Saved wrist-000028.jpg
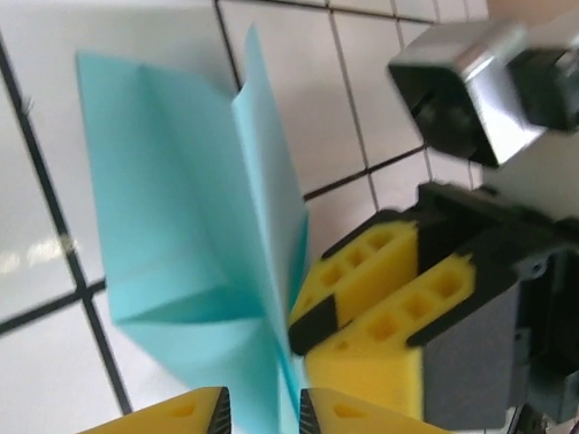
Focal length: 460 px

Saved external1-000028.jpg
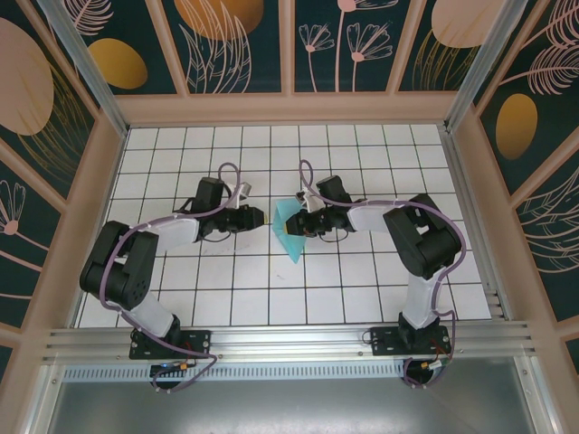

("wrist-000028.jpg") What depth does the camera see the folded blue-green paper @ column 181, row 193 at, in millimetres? 174 millimeters
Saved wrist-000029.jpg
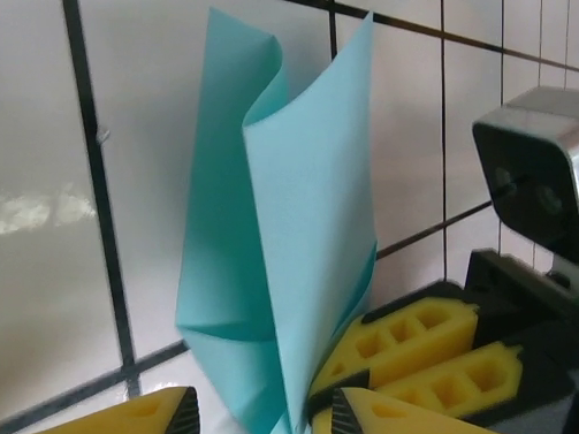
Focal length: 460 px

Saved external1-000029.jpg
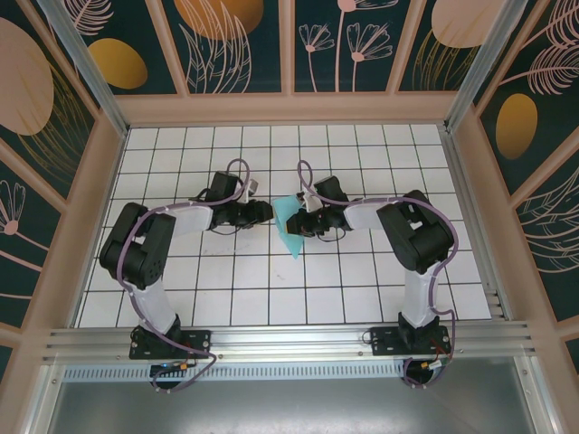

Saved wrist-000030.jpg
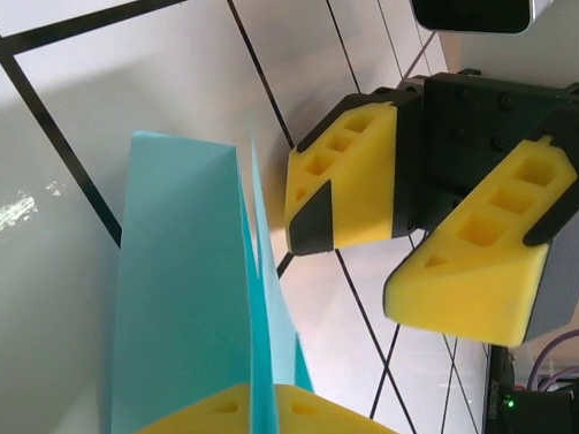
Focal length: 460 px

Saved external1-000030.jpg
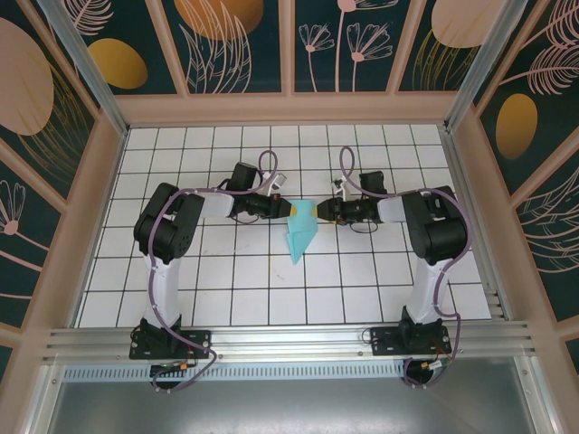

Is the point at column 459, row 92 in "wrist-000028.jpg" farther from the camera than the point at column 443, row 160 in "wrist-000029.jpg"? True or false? false
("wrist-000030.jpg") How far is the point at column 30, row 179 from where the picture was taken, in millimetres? 96 millimeters
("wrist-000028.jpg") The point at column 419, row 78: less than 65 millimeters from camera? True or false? false
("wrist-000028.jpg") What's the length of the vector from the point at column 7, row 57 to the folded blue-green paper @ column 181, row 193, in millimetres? 71 millimeters
